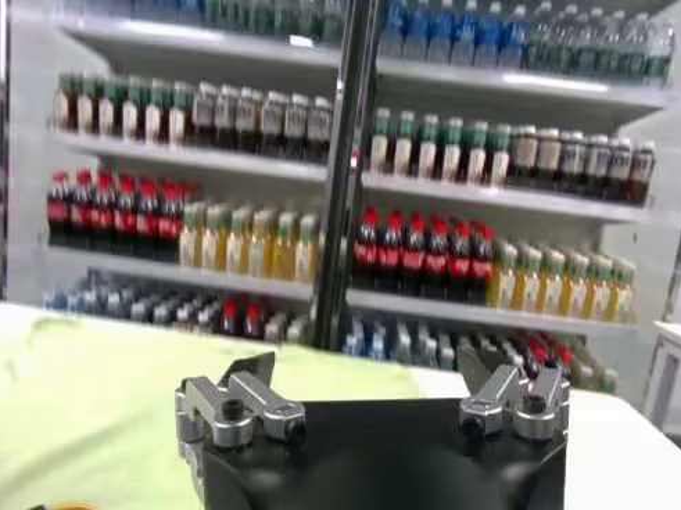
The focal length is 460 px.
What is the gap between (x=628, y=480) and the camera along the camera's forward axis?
383mm

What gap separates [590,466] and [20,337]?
52.5 centimetres

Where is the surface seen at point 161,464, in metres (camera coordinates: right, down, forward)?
(-0.122, 0.144, 0.316)

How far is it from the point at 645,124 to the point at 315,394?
4.866 feet

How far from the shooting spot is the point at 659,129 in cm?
133.1

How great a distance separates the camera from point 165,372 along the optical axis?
41.7 centimetres

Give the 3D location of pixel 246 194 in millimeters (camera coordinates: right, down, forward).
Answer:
(-247, -158, 1222)

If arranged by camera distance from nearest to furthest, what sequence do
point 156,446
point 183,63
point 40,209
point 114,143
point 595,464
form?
point 156,446, point 595,464, point 114,143, point 183,63, point 40,209

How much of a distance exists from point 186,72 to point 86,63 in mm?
353

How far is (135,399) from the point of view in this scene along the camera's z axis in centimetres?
37.5

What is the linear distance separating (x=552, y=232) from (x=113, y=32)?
1219 millimetres

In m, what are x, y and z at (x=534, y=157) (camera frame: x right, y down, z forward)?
(0.472, -0.237, 1.098)

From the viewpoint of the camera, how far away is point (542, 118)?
122.1 cm

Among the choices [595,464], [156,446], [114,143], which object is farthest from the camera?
[114,143]

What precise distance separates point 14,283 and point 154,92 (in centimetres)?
67.2

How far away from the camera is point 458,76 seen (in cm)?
105.0

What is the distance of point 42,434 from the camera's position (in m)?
0.324

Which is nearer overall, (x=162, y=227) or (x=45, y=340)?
(x=45, y=340)

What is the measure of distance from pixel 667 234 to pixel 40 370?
144.8 cm

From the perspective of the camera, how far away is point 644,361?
1228 millimetres

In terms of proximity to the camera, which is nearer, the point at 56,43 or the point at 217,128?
the point at 217,128

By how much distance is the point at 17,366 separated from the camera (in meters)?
0.387
